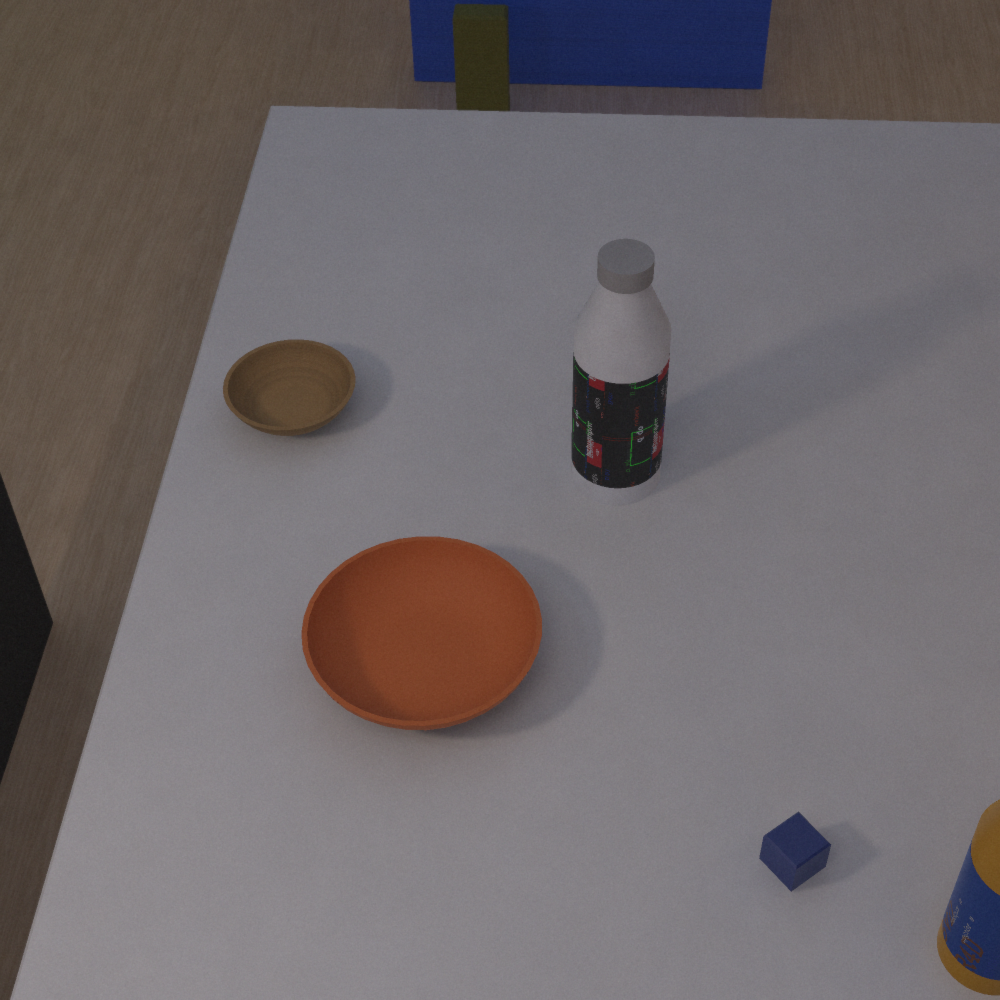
Comparing pixel (680,214) with the bowl located at (421,632), the nearer to the camera is the bowl located at (421,632).
Of pixel (871,111) and pixel (466,850), the one with the larger depth is pixel (871,111).
A straight line from the block located at (794,851) to the bowl located at (421,632) would be 23.7 cm long.
distance from pixel (680,214) to the bottle located at (620,379) is roughly 30.2 cm
From pixel (465,590) to pixel (177,389) it is 119.4 cm.
Relative to the camera, the bottle located at (620,379) sits at a depth of 88.2 cm.
As the crow flies, pixel (466,850) to pixel (805,221) is 54.8 cm.
